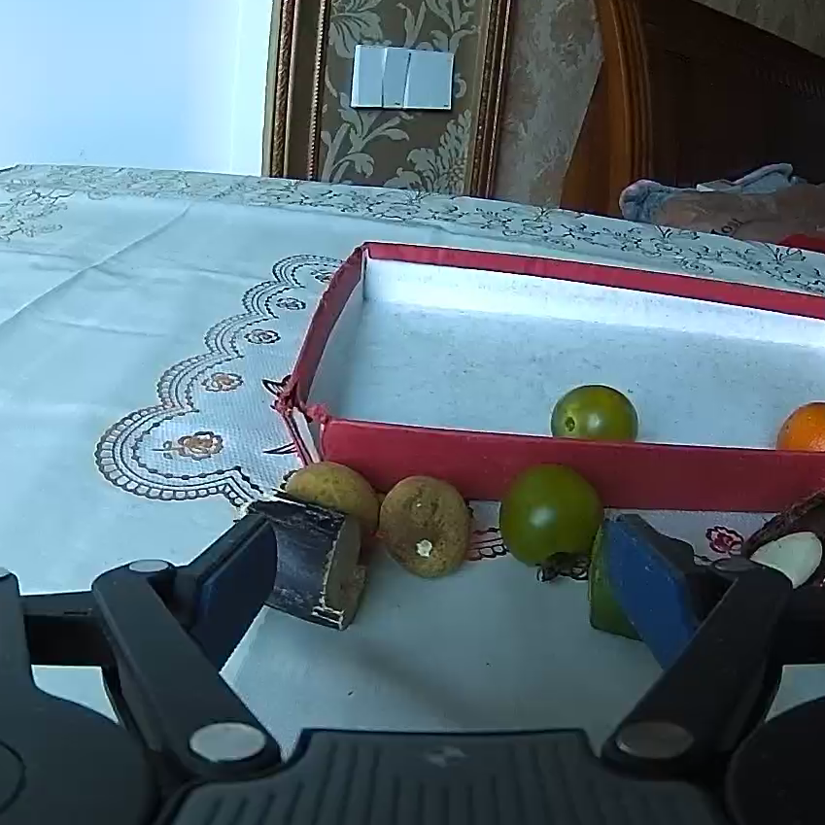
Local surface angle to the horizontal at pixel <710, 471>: 80 deg
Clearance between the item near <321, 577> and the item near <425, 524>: 17 mm
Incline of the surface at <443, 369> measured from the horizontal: 2 deg
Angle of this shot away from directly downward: 60 deg
